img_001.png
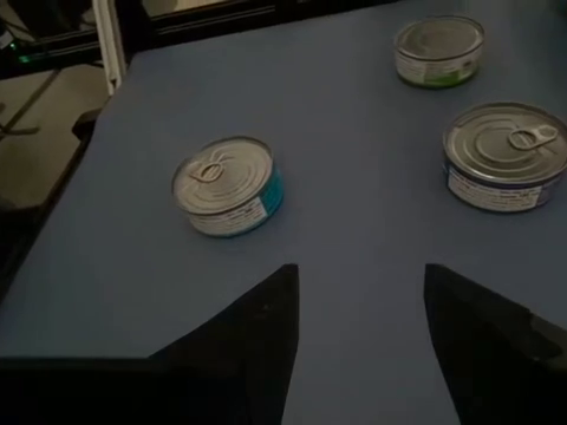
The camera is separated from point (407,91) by 0.365 m.
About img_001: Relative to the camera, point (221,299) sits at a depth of 0.271 m.
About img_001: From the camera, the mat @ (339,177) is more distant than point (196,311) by 0.045 m.
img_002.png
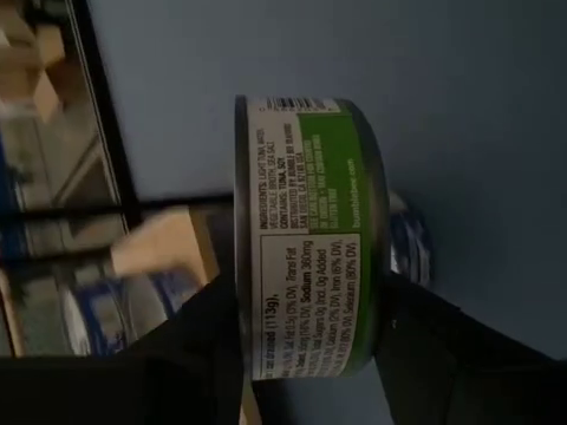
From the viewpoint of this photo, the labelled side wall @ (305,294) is 0.084 m away.
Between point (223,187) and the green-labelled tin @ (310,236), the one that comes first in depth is the green-labelled tin @ (310,236).
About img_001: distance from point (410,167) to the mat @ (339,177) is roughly 0.058 m
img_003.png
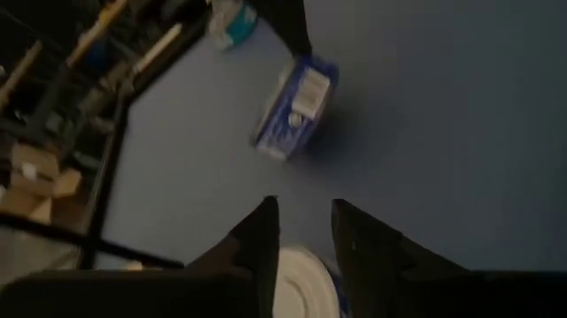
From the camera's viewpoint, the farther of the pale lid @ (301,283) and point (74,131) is point (74,131).
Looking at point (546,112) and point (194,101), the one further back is point (194,101).
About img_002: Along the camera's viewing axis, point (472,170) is 0.168 m out.
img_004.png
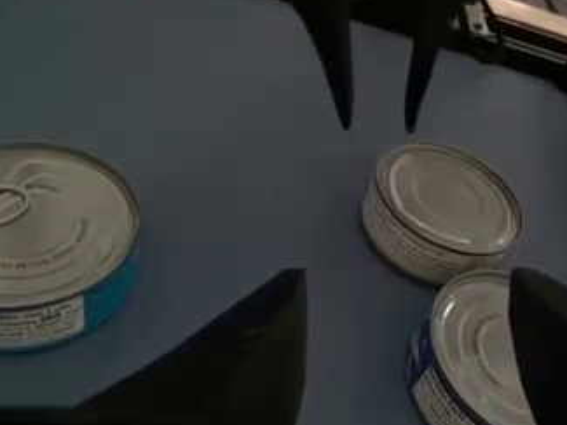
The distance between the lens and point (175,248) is 0.274 m.
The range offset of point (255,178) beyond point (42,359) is 0.095 m.
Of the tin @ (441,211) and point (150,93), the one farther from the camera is point (150,93).
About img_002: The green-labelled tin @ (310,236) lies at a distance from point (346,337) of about 0.027 m.
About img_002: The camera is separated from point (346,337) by 0.090 m.
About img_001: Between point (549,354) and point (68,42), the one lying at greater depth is point (68,42).
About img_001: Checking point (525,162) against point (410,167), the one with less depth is point (525,162).
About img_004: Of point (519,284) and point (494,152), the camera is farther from point (494,152).
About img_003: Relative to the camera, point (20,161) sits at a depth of 2.747 m.
